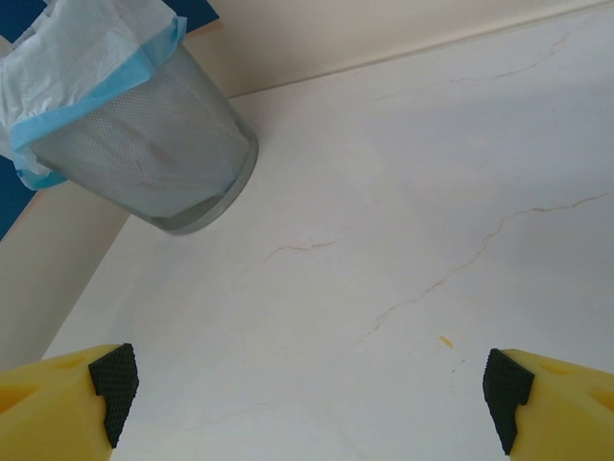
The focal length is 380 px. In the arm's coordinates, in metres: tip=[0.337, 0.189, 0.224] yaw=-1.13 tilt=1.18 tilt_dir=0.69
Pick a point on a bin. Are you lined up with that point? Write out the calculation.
Bin: pixel (143, 144)
Going straight down, the gripper lands at: (480, 455)
Offset right in the image ≈ -0.259 m
Offset up in the image ≈ 0.307 m
Image right, in the arm's axes = (cos(yaw), sin(yaw)) = (cos(-1.13), sin(-1.13)) = (0.427, -0.904)
Image up, in the arm's axes = (-sin(yaw), cos(yaw)) = (0.904, 0.427)
Move = offset right × image right + offset up × image up = -0.259 × (0.427, -0.904) + 0.307 × (0.904, 0.427) = (0.167, 0.365) m
New position = tip + move = (0.337, 0.189) + (0.167, 0.365) = (0.504, 0.554) m
Distance to move = √(0.167² + 0.365²) = 0.401 m
Lined up (within 0.02 m)? 0.401 ≥ 0.02, so no
